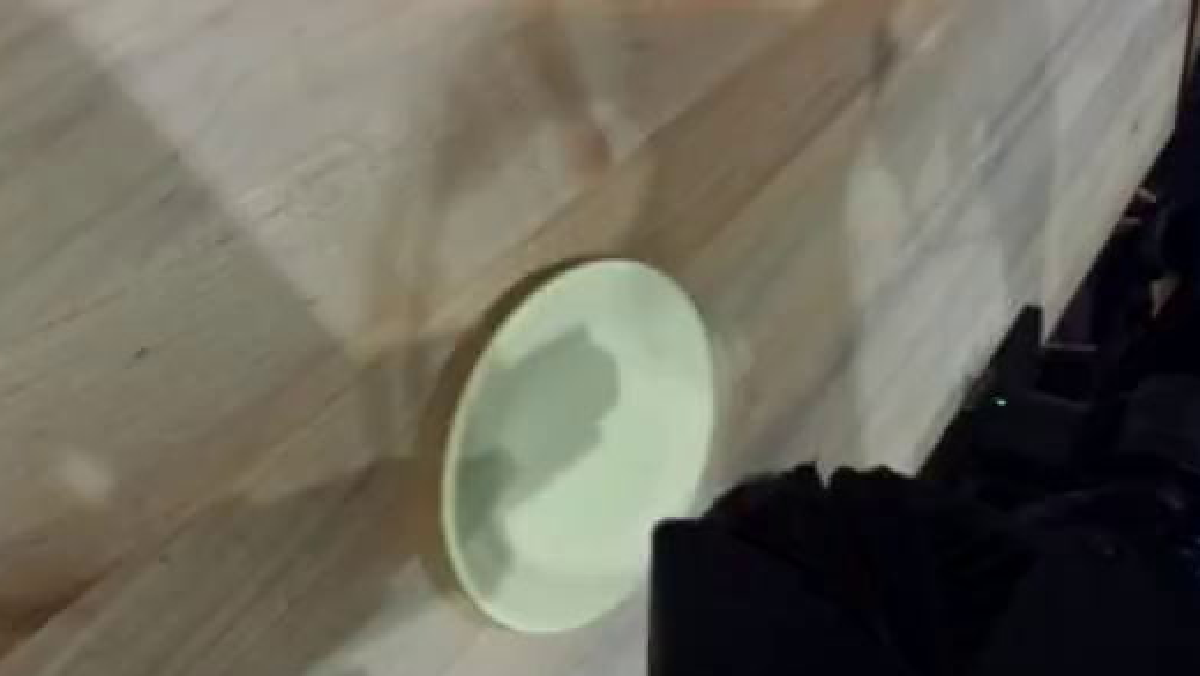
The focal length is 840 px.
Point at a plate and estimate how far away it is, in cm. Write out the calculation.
Location: (582, 439)
Opposite edges: (479, 610), (670, 278)
Apparent span = sqrt((670 - 479)^2 + (610 - 278)^2) = 383 px
True span: about 11.5 cm
Depth = focal length * true span / apparent span = 840 * 11.5 / 383 = 25.2 cm
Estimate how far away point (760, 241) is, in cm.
31.1
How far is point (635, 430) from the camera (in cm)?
27.4
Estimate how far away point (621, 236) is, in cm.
25.2
